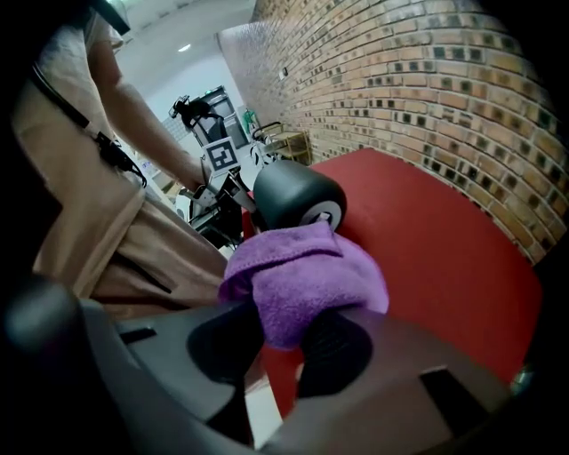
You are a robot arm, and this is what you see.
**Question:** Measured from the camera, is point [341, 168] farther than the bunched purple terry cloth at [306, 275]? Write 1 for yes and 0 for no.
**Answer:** 1

